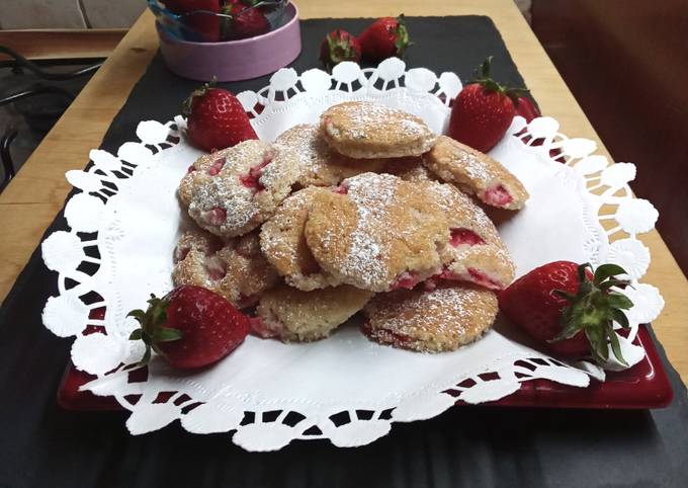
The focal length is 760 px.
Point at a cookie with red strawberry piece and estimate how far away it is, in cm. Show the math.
Position in the image: (376, 233)
Edge pixels: (306, 223), (447, 241)
Span in the image = sqrt((447 - 306)**2 + (241 - 223)**2) = 142 px
True span ~ 6.5 cm
Distance from the camera = focal length * true span / span in the image = 760 * 6.5 / 142 = 34.8 cm
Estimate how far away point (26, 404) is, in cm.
34.9
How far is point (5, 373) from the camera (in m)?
0.363
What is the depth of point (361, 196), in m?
0.364
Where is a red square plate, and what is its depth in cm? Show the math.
Position in the image: (533, 391)
Edge pixels: (58, 396), (670, 386)
Span in the image = sqrt((670 - 58)**2 + (396 - 386)**2) = 612 px
True span ~ 25.7 cm
Distance from the camera = focal length * true span / span in the image = 760 * 25.7 / 612 = 31.9 cm
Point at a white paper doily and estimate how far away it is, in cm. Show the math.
Position in the image: (341, 362)
Edge pixels: (48, 312), (639, 241)
Span in the image = sqrt((639 - 48)**2 + (312 - 241)**2) = 595 px
True span ~ 27.9 cm
Distance from the camera = focal length * true span / span in the image = 760 * 27.9 / 595 = 35.6 cm
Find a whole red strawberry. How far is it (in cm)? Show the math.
Position in the image: (570, 308)
Edge pixels: (499, 294), (627, 320)
Span in the image = sqrt((627 - 499)**2 + (320 - 294)**2) = 131 px
True span ~ 5.6 cm
Distance from the camera = focal length * true span / span in the image = 760 * 5.6 / 131 = 32.5 cm
